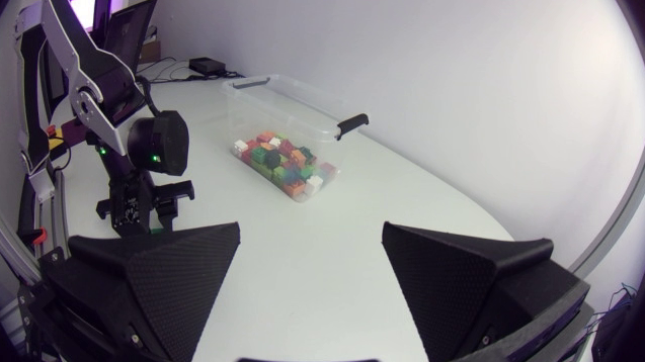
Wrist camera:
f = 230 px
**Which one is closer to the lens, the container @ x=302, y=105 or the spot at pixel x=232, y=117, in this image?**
the spot at pixel x=232, y=117

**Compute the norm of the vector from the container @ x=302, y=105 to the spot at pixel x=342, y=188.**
223 millimetres

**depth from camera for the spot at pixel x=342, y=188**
533 millimetres

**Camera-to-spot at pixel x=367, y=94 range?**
736 millimetres

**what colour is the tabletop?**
the tabletop is white.

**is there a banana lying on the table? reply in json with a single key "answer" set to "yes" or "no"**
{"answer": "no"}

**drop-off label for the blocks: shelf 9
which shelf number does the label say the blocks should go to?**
the label says they should go to shelf 9.

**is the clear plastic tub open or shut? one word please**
open

